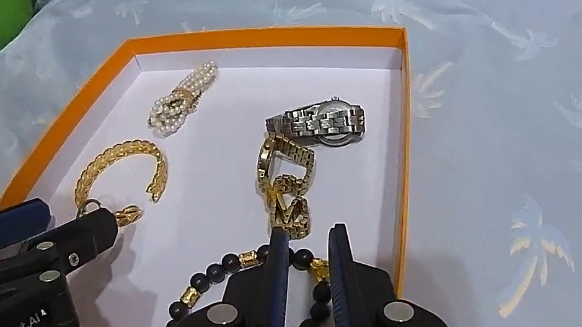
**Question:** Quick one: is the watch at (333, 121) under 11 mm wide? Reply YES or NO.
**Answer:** NO

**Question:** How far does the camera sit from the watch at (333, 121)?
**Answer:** 19.9 cm

